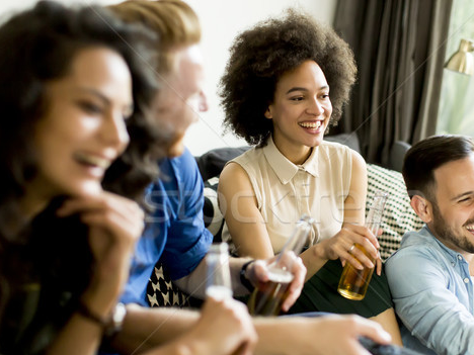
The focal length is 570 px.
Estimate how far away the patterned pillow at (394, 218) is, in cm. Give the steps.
Edges: (368, 163), (397, 249)
Real size ≈ 31.3 cm
Size in the image = √((397 - 368)² + (249 - 163)²) = 91 px
Distance = focal length · real size / size in the image = 570 · 31.3 / 91 = 196.1 cm
